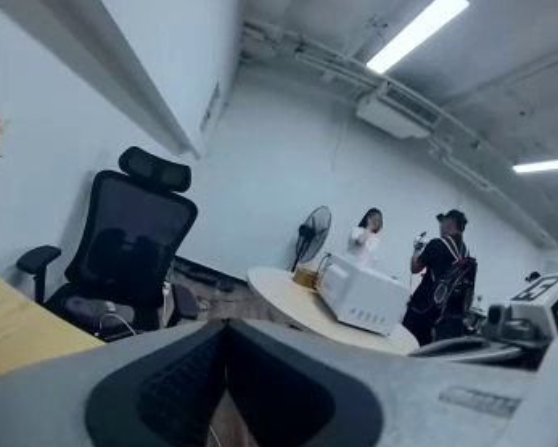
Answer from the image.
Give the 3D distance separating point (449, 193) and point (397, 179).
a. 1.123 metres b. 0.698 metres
a.
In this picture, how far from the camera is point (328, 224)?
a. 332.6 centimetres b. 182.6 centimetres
a.
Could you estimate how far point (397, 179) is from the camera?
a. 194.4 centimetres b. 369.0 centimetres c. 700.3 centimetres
b.
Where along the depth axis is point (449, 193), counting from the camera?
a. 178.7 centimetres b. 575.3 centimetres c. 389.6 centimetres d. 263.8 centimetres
c.
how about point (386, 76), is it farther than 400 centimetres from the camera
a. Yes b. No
b.
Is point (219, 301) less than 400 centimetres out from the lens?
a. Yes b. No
a.
